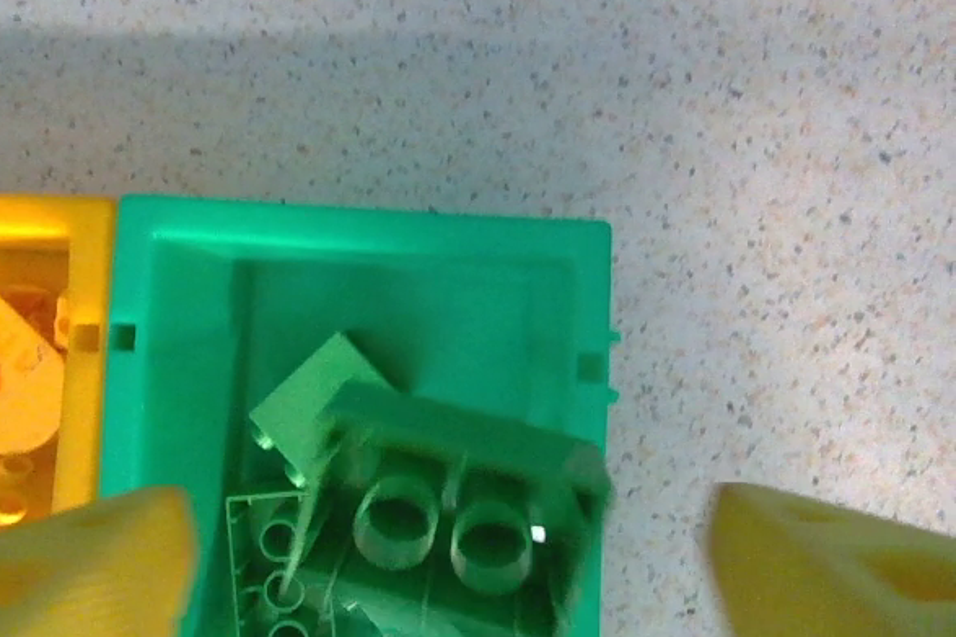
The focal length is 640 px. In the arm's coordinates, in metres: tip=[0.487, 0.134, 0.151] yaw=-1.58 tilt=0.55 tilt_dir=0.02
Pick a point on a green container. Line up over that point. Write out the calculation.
Green container: pixel (479, 315)
Going straight down, the gripper lands at: (452, 415)
Error right in the image ≈ 0.010 m
Error up in the image ≈ 0.034 m
Image right, in the arm's axes = (cos(yaw), sin(yaw)) = (cos(-1.58), sin(-1.58)) = (-0.009, -1.000)
Image up, in the arm's axes = (-sin(yaw), cos(yaw)) = (1.000, -0.009)
Move = error right × image right + error up × image up = 0.010 × (-0.009, -1.000) + 0.034 × (1.000, -0.009) = (0.034, -0.010) m
Target = tip + move = (0.487, 0.134) + (0.034, -0.010) = (0.521, 0.124) m
Distance to move = √(0.034² + (-0.010)²) = 0.035 m
Already lined up (within 0.02 m)? 0.035 ≥ 0.02, so no
